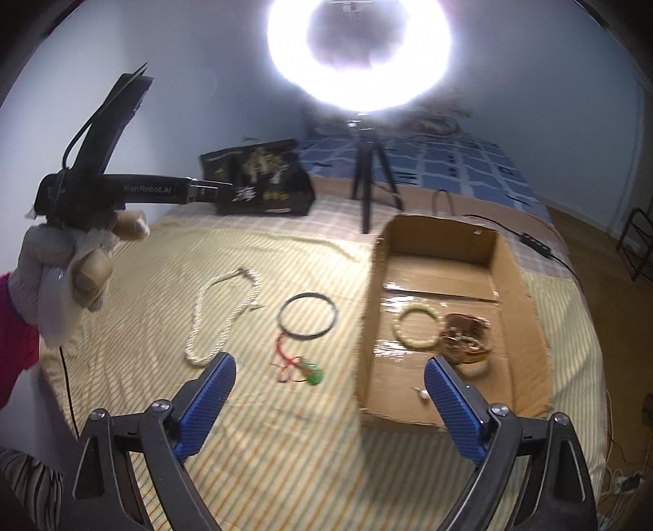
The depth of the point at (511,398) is 7.2 inches.
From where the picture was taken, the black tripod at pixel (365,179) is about 15.4 inches away.
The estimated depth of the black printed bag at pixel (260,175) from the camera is 17.3 inches.
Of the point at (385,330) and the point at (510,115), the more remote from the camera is the point at (510,115).
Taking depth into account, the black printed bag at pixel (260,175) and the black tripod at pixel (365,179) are 7.8 inches apart.
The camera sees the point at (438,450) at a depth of 6.7 inches.
